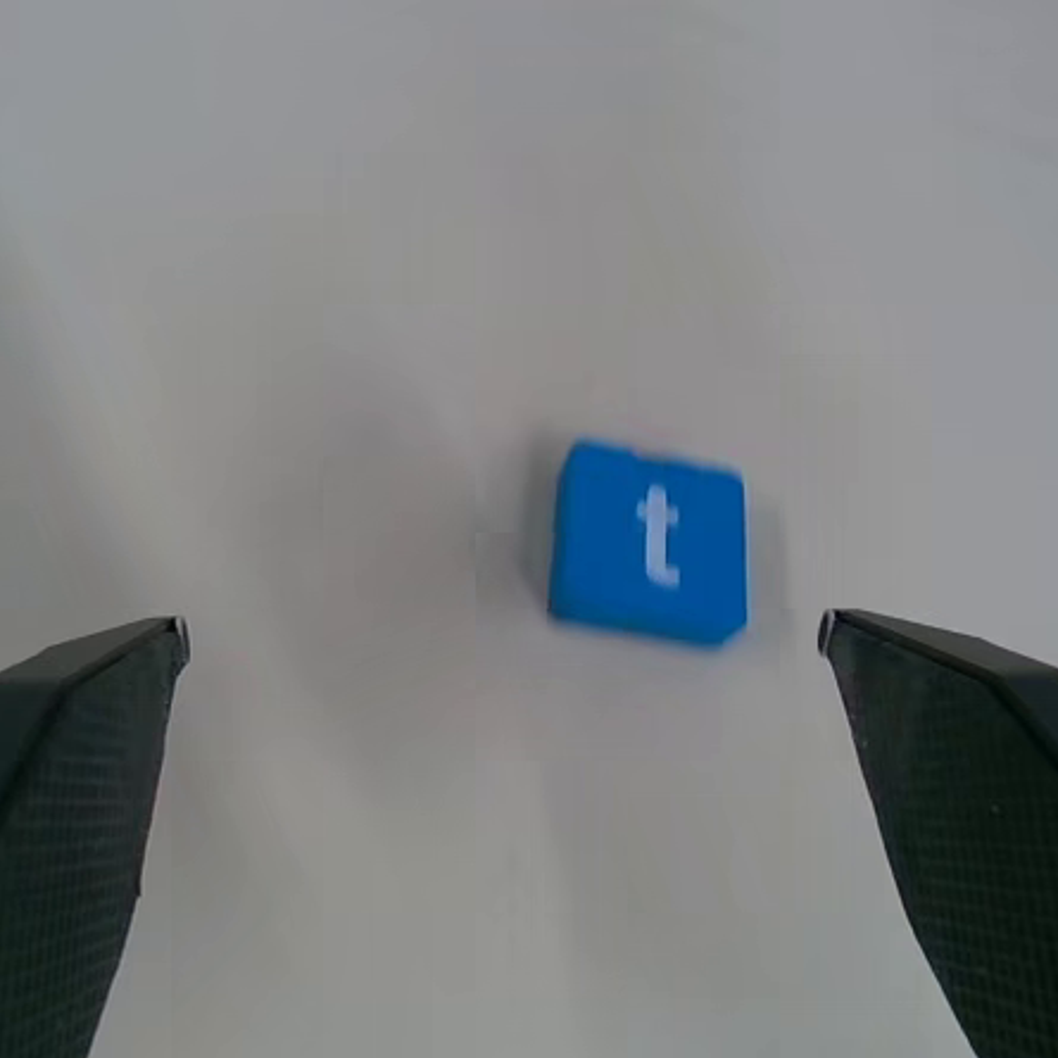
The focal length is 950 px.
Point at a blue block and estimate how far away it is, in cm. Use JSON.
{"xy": [647, 524], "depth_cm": 16.9}
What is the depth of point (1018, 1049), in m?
0.069
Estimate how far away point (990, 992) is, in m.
0.073
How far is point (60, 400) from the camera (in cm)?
17.3
